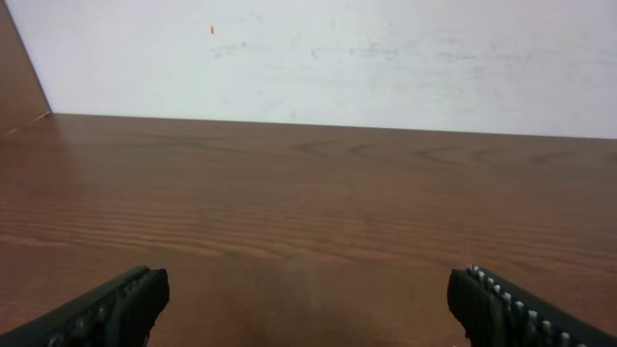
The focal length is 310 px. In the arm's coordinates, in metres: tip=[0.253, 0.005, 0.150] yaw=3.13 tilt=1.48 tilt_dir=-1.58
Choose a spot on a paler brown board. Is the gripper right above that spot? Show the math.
Paler brown board: pixel (309, 225)
Where the gripper would land: below the picture
Gap right in the picture ~ 0.005 m
Gap up in the picture ~ 0.221 m
Picture right, in the arm's axes = (cos(yaw), sin(yaw)) = (cos(3.13), sin(3.13)) = (-1.000, 0.012)
Picture up, in the arm's axes = (-sin(yaw), cos(yaw)) = (-0.012, -1.000)
Move = gap right * picture right + gap up * picture up = 0.005 * (-1.000, 0.012) + 0.221 * (-0.012, -1.000) = (-0.008, -0.221) m
Target = tip + move = (0.253, 0.005) + (-0.008, -0.221) = (0.245, -0.216) m
Length of the move = sqrt((-0.008)**2 + (-0.221)**2) = 0.221 m
Lined up (within 0.02 m)? 0.221 >= 0.02, so no
